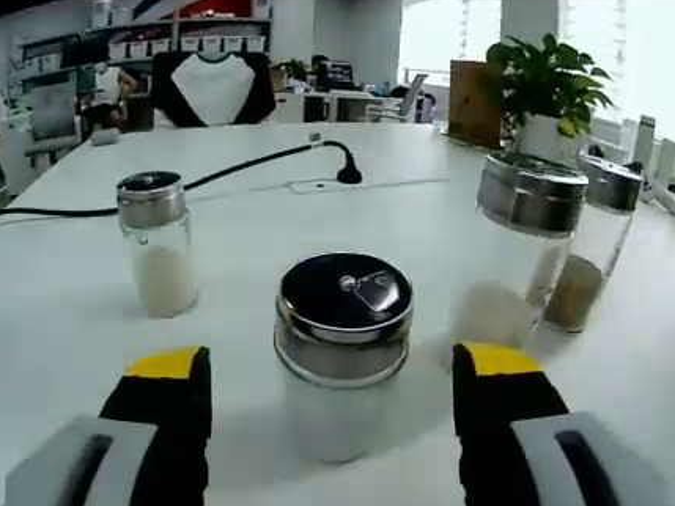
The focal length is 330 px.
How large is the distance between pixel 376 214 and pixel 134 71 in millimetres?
4994

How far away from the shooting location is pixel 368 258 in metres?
0.115

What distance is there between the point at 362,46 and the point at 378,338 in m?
5.456

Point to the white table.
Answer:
(25, 333)

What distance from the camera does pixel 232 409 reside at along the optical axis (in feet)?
0.486

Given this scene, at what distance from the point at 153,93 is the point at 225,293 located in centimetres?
97.5

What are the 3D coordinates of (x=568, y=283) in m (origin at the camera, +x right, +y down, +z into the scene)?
(0.161, 0.028, 0.190)

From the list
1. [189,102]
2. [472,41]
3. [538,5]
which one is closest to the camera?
[189,102]

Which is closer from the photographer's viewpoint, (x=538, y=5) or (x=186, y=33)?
(x=538, y=5)

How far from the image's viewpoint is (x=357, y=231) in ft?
1.088

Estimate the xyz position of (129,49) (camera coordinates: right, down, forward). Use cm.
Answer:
(-301.5, -277.9, 335.8)

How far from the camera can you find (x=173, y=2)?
11.230ft

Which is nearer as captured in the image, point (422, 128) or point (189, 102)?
point (189, 102)

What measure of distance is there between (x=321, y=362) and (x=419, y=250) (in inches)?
9.06

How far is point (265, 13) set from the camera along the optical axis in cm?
381.5

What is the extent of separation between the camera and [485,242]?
138mm

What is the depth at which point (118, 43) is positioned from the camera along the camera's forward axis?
3.292 metres

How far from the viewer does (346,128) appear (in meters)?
0.932
